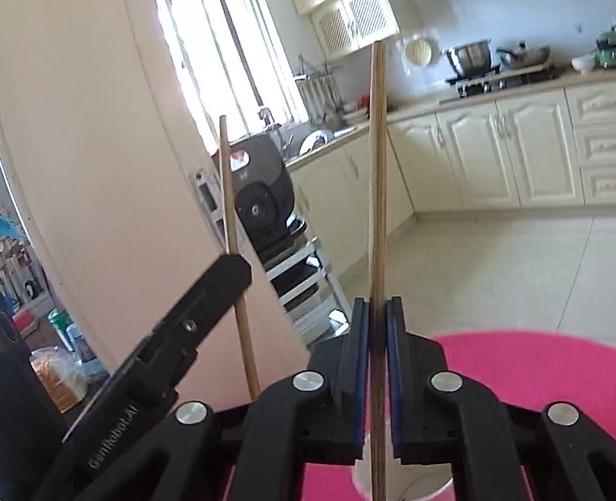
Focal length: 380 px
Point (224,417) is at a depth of 8cm.
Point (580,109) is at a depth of 140cm.
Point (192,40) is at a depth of 230cm.
